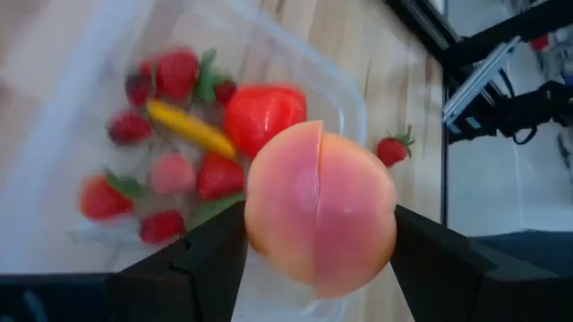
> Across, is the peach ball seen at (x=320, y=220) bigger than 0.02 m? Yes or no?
Yes
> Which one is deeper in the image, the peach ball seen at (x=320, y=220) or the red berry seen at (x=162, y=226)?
red berry
